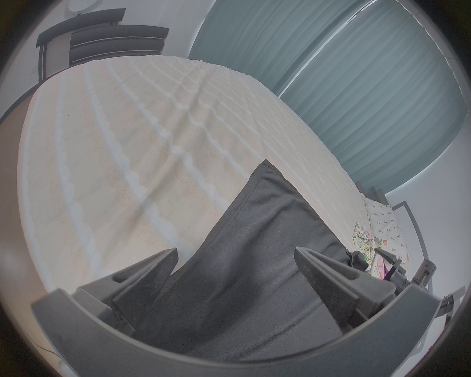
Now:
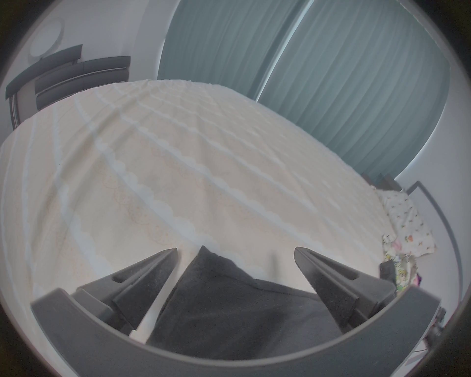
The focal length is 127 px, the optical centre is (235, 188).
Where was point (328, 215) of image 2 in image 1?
[316, 180]
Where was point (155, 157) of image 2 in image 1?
[236, 120]
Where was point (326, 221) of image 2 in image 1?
[314, 181]
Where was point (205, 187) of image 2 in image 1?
[260, 141]
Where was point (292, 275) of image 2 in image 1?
[295, 188]
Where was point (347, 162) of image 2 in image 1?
[345, 169]
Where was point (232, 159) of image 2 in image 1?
[269, 134]
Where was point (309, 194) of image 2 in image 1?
[306, 166]
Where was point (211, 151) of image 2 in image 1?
[259, 127]
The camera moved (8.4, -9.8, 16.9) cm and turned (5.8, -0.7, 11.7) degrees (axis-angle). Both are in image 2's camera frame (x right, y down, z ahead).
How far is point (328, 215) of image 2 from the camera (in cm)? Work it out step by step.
In image 1: (316, 180)
Lens distortion: too large to triangulate
Depth by eye ≈ 22.3 cm
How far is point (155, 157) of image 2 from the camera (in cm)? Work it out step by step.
In image 1: (236, 120)
Lens distortion: too large to triangulate
Depth by eye ≈ 15.4 cm
